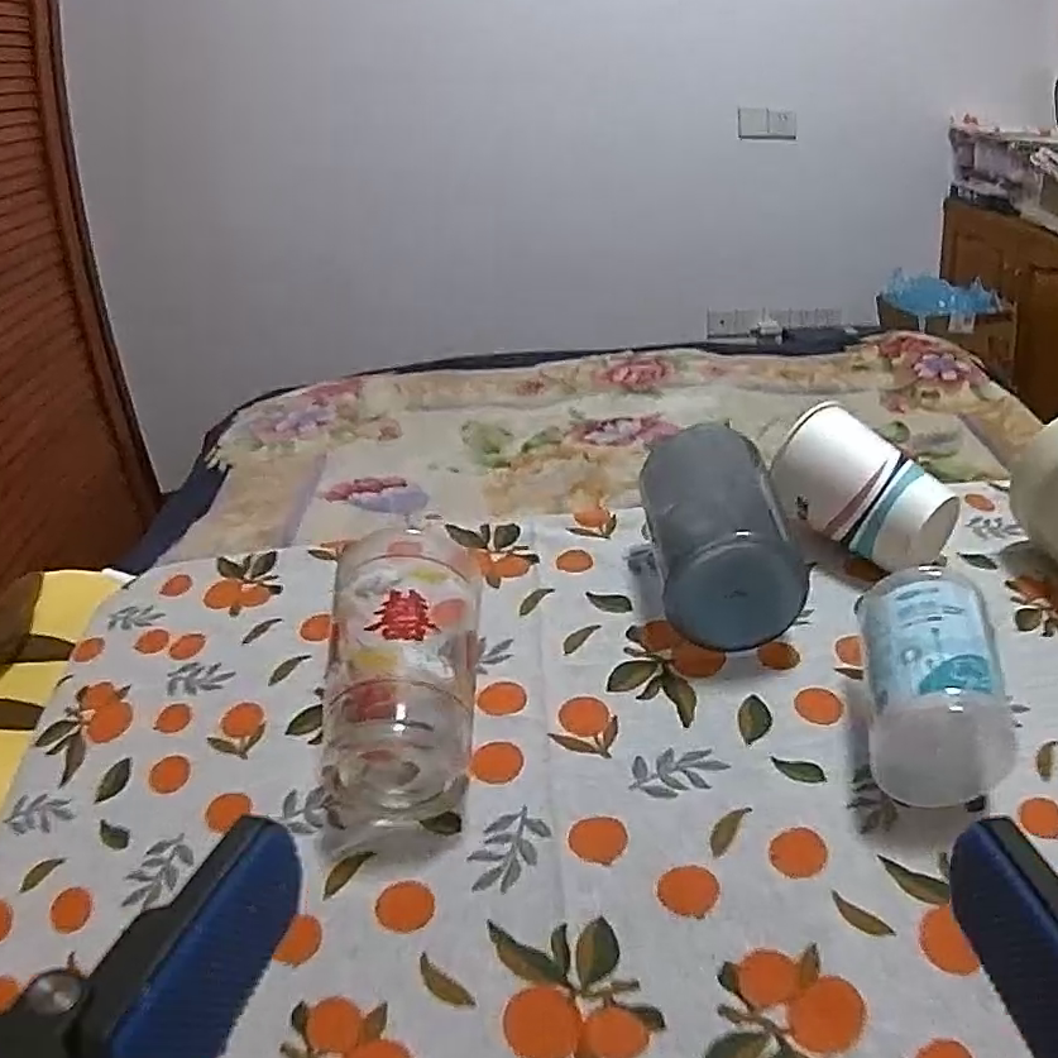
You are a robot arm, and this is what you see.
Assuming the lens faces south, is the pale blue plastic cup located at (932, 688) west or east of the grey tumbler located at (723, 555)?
west

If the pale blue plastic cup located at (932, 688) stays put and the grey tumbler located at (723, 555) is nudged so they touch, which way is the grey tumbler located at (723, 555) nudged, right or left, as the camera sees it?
right

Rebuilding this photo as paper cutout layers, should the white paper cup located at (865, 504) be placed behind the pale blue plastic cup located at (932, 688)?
yes

